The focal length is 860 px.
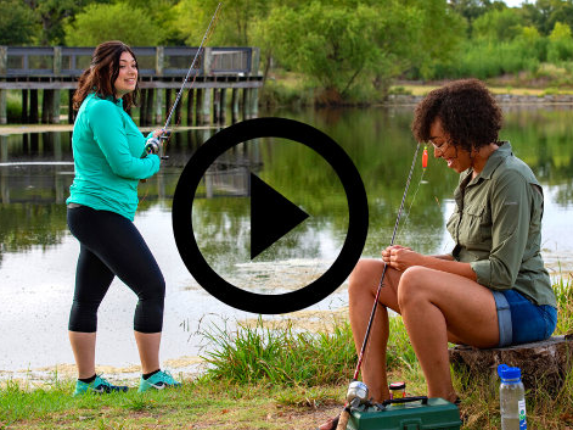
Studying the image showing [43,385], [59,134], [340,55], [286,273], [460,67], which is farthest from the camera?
[460,67]

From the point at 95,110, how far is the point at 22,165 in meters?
13.7

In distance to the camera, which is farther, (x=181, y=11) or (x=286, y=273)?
(x=181, y=11)

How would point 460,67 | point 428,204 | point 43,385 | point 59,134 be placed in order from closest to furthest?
point 43,385, point 428,204, point 59,134, point 460,67

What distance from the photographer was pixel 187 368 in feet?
17.0

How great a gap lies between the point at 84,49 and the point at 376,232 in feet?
76.9

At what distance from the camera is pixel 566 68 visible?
208ft

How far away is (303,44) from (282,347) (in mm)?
49017

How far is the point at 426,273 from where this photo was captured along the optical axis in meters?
3.16

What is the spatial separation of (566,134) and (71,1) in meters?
43.0

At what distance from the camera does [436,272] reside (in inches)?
125

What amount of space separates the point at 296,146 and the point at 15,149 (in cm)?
733

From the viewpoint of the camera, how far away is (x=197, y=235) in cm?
972

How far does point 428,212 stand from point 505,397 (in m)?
8.67

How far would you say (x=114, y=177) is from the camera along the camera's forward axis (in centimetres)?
399

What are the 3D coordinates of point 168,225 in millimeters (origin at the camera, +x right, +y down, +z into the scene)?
(-1416, 131, 10334)

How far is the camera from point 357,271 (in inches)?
134

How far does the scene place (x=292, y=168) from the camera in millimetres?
17100

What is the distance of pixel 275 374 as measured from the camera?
4.32 meters

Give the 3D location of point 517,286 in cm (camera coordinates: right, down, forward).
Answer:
(87, 27, 325)

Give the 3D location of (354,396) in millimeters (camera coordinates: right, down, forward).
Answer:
(245, 652, 3110)

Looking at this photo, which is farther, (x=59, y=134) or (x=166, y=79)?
(x=166, y=79)

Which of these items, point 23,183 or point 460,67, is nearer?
point 23,183
